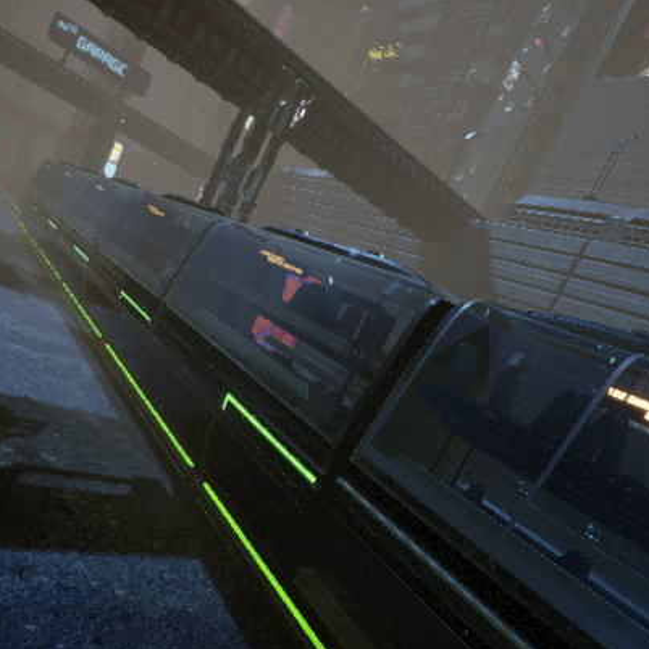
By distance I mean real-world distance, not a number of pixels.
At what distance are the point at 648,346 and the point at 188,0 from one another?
19.2 m

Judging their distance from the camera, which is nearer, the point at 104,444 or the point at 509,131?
the point at 104,444

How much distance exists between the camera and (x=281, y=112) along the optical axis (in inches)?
937

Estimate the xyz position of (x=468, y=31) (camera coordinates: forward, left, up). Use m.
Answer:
(55.37, -14.14, 28.78)

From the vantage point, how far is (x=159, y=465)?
11.8 m

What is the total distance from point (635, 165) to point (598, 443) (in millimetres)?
35881

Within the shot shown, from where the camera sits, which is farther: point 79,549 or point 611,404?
point 79,549

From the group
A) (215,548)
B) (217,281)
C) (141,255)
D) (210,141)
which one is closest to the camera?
(215,548)

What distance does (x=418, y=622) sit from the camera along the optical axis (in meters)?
5.67

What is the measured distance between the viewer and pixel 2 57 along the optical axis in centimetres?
4028

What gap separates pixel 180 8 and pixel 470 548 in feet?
65.7

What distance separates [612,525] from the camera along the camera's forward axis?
559 centimetres

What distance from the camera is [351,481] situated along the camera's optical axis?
7019mm

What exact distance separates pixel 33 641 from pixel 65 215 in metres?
24.8

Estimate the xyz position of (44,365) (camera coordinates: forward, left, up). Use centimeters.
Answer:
(1457, 820, -124)

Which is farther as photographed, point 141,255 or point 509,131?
point 509,131

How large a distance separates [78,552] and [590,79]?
46298 mm

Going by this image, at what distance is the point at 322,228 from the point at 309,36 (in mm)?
52079

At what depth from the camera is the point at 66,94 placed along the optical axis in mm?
43289

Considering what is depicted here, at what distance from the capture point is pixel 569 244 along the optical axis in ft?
83.4

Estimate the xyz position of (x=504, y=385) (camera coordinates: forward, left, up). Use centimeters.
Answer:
(797, -271, -96)

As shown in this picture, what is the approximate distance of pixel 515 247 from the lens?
1081 inches

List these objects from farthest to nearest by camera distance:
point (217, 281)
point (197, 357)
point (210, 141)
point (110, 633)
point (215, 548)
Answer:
point (210, 141) > point (217, 281) > point (197, 357) > point (215, 548) > point (110, 633)
